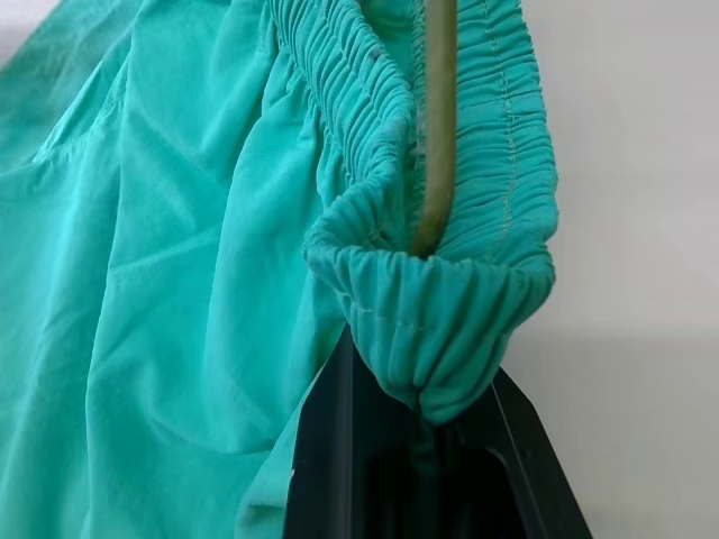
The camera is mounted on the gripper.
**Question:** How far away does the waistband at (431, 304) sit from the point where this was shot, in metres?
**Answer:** 0.057 metres

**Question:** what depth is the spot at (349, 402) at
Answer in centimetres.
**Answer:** 5.9 centimetres

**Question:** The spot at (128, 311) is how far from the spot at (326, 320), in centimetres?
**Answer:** 7.4 centimetres

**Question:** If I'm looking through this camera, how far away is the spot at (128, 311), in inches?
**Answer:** 5.4 inches

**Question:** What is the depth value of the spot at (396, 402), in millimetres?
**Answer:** 62 millimetres

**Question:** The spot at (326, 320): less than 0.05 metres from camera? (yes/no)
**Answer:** no

